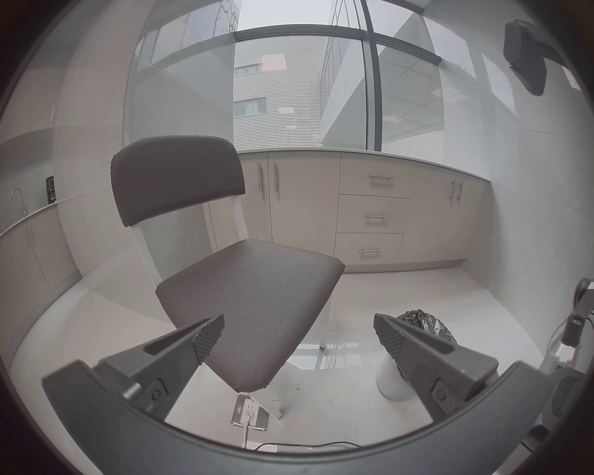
Could you tell me how far apart the point at column 287, row 108 and the point at column 257, row 187 really are? A rough figure will do.
=> around 84 centimeters
distance from camera to the point at column 304, row 179? A rough figure will do.
=> around 81 centimeters
Find the depth of the point at column 319, row 139. A rough figure will do.
=> around 119 centimeters
what is distance of the point at column 165, row 343 to the camera
A rough figure will do.
=> around 5 centimeters
